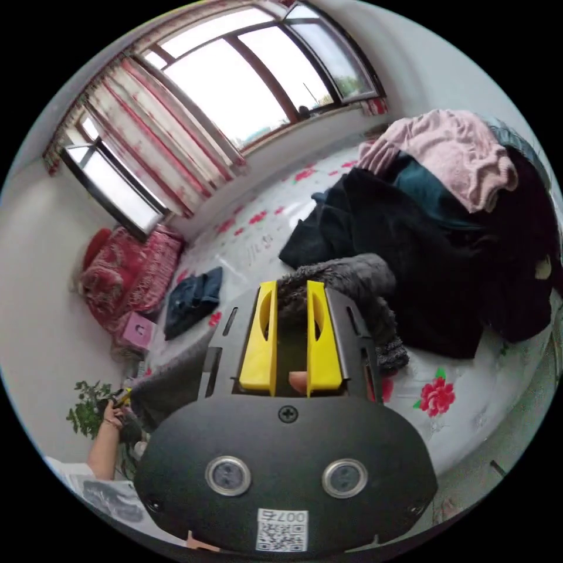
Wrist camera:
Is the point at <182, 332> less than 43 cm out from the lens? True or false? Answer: False.
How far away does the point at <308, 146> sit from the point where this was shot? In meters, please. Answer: Approximately 1.46 m.
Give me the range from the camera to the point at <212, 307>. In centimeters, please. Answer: Approximately 83 cm.
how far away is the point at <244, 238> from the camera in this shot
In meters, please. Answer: Approximately 1.12 m.
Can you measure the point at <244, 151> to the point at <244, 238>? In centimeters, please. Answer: Approximately 123 cm.
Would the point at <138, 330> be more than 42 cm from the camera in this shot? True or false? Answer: True.
